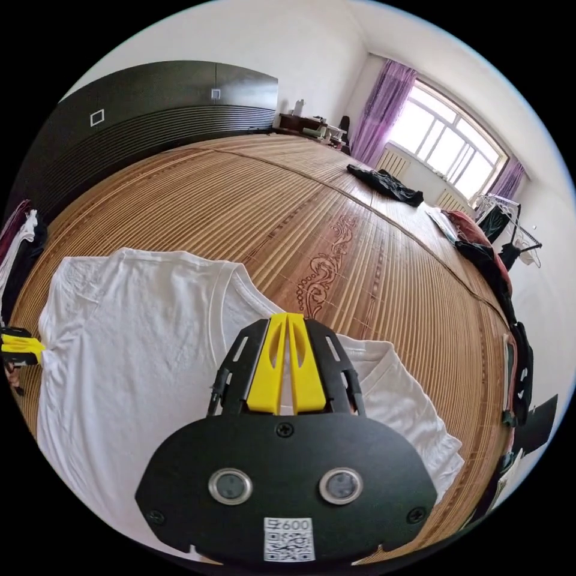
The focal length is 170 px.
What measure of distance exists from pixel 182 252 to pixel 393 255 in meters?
0.381

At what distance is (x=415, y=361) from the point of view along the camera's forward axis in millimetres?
193

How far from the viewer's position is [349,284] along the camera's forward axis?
0.768 feet

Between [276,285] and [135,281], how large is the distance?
180mm

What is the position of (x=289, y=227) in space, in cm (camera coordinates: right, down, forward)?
(0.8, -11.2, 26.9)

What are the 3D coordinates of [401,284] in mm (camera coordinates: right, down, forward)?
(215, -21, 271)

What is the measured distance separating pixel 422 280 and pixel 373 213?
0.216 m

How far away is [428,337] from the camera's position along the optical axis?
0.734 feet

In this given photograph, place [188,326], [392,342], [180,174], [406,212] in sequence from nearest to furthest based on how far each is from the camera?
[188,326] → [392,342] → [180,174] → [406,212]

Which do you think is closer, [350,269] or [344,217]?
[350,269]

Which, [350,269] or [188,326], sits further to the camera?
[350,269]

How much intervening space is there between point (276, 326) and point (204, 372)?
0.094 m

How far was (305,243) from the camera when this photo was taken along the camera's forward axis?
0.257 metres

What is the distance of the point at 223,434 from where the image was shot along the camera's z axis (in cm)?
4.1

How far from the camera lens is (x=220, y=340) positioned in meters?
0.155

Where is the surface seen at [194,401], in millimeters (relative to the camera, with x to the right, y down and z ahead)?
(-80, 94, 122)

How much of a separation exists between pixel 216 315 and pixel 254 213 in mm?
191

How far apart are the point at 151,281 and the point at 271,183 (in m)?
0.332

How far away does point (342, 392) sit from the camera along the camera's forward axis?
0.198 feet

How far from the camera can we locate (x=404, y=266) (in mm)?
303

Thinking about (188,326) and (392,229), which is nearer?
(188,326)

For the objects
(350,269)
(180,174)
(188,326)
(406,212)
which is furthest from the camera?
(406,212)

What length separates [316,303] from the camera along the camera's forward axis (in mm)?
203
